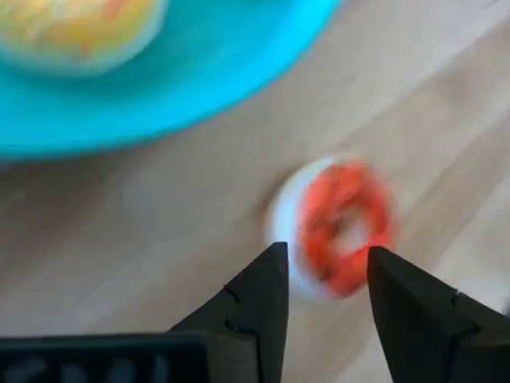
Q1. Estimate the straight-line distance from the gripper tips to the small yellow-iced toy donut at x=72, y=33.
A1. I'd put it at 8.6 cm.

